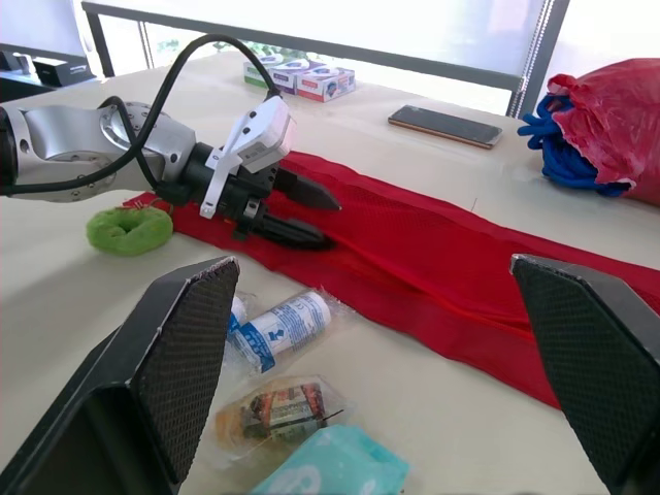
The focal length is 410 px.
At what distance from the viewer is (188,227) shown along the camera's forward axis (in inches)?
14.28

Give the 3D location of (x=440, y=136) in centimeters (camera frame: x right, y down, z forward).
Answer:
(15.2, -15.6, 56.0)

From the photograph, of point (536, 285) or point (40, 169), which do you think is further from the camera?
point (40, 169)

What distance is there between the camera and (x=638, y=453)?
62 mm

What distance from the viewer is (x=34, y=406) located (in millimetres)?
233

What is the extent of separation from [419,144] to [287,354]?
0.369 metres

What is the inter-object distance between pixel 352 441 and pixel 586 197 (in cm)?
39.6

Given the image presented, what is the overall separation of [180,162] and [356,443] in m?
0.231

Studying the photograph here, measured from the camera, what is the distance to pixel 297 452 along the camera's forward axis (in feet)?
0.642

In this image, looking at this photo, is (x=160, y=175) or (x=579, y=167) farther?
(x=579, y=167)

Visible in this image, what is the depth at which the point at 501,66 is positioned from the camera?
0.722 m

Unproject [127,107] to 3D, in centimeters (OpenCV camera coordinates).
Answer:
(-14.9, -10.3, 29.1)

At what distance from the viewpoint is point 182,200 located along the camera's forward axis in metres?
0.318

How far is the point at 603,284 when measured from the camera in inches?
2.92

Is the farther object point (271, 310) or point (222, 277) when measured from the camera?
point (271, 310)

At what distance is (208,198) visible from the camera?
294mm

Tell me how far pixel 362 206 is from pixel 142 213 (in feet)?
0.651
